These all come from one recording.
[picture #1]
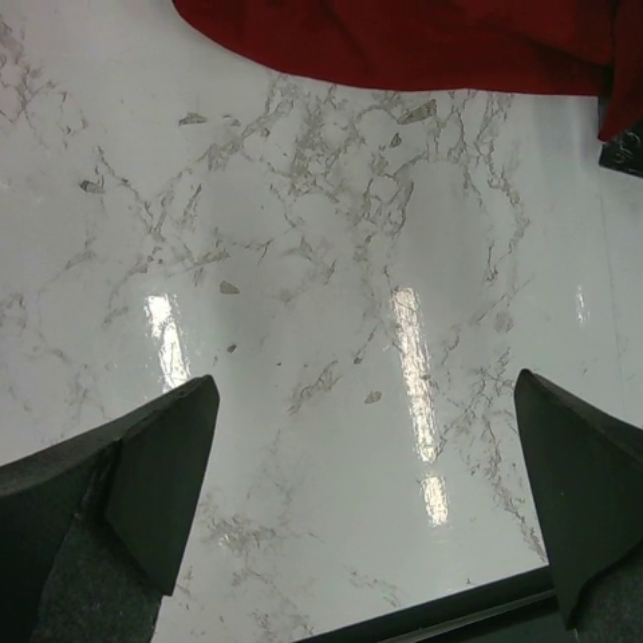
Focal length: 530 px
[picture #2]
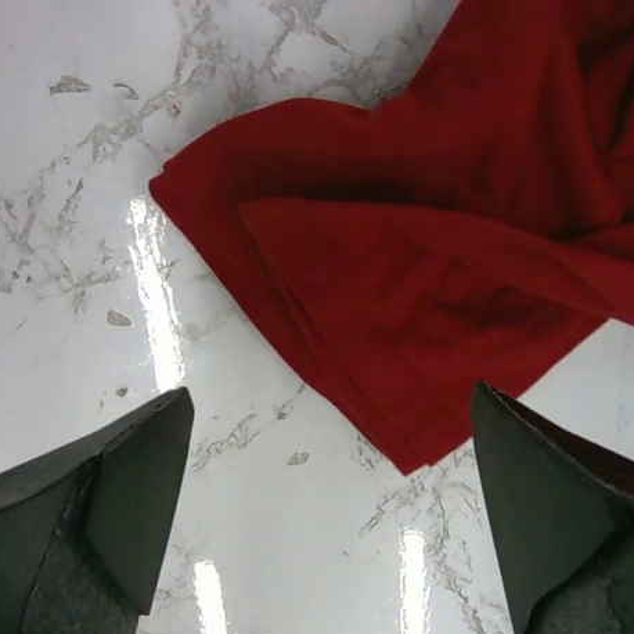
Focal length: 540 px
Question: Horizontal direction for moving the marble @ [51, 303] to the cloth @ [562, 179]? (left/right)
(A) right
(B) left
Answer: (A) right

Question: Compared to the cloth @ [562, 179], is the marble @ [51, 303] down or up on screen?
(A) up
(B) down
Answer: (B) down

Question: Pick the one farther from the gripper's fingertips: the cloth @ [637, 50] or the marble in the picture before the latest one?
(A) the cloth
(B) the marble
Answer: (A) the cloth

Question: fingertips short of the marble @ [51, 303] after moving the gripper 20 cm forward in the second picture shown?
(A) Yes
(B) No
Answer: (B) No

